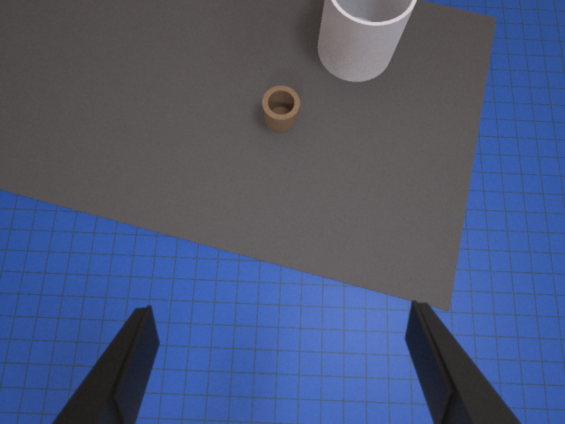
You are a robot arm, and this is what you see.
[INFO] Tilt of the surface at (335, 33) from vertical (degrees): 0°
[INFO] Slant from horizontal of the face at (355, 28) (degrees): 90°
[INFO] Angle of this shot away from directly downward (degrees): 15°
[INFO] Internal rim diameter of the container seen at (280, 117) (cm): 2cm
